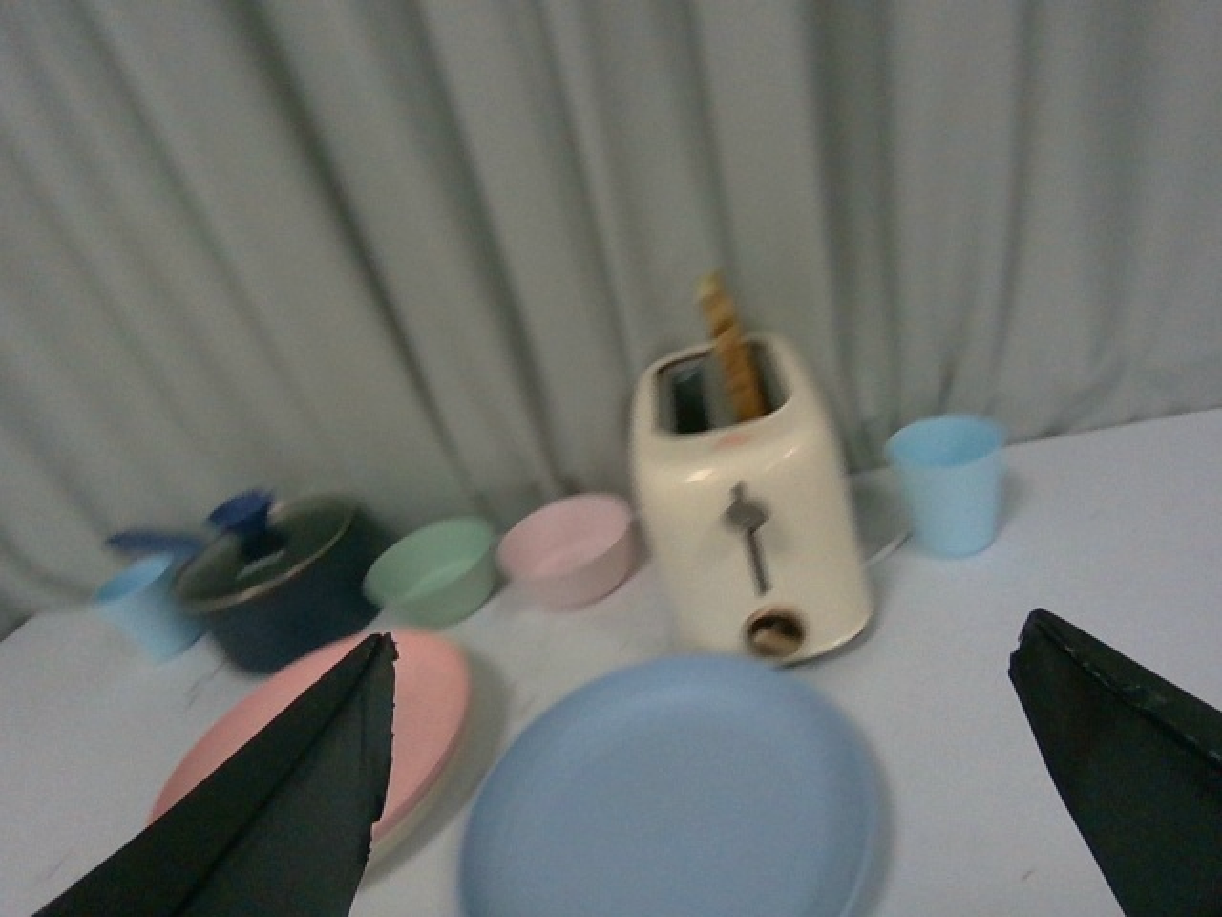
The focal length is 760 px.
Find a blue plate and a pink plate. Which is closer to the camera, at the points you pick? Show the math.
Blue plate: at (690, 784), depth ~ 43.9 cm
Pink plate: at (430, 667), depth ~ 58.4 cm
Compare the depths: 43.9 < 58.4
Answer: blue plate
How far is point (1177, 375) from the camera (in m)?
0.596
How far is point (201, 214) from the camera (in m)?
0.603
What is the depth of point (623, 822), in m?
0.431
